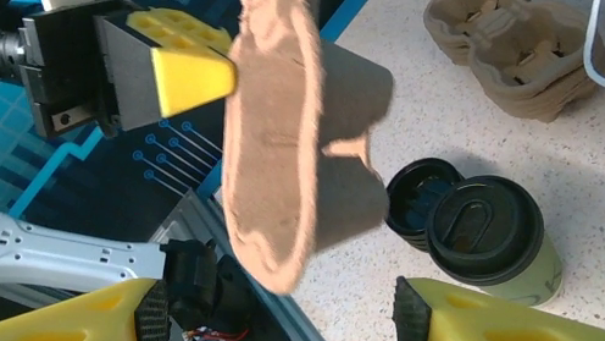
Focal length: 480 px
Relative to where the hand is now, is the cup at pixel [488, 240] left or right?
The cup at pixel [488, 240] is positioned to the gripper's right.
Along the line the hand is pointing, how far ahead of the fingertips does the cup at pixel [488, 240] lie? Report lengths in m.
In the pointing direction, the distance still to close between the jaws and the cup at pixel [488, 240] is 0.208 m.
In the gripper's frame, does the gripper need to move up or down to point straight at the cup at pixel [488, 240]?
In the gripper's own frame, the vertical direction toward the cup at pixel [488, 240] is down.
